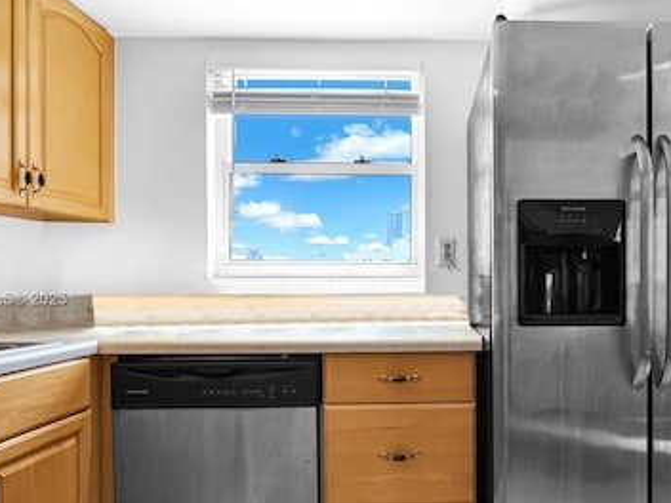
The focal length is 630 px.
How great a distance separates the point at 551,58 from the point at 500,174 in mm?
322

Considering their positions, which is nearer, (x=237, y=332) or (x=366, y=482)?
(x=366, y=482)

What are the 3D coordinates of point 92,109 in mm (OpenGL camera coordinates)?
(-903, 530, -2618)

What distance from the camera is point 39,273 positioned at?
8.96 feet

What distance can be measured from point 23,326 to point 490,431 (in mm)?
1794

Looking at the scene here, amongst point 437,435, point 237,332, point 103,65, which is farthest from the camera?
point 103,65

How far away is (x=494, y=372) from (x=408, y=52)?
1.59m

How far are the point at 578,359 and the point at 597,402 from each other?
12cm

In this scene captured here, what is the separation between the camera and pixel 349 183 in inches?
109

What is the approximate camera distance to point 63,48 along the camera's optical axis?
246cm

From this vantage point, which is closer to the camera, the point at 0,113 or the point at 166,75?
the point at 0,113

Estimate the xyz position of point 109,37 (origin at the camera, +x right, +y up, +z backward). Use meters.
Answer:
(-0.88, 0.85, -2.76)

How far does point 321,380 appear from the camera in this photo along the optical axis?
6.19 ft

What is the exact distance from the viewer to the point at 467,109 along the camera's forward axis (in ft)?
8.68

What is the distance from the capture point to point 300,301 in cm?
259

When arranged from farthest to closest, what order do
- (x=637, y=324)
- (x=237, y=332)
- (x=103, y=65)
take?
(x=103, y=65) → (x=237, y=332) → (x=637, y=324)

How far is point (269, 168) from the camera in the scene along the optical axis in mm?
2791

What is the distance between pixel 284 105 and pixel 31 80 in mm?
908

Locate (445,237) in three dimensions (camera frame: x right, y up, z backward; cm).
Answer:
(47, 6, -261)

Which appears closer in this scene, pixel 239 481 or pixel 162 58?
pixel 239 481

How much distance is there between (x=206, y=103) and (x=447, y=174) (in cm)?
104

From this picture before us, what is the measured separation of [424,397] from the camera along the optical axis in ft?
6.00

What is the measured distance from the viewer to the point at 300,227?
278cm
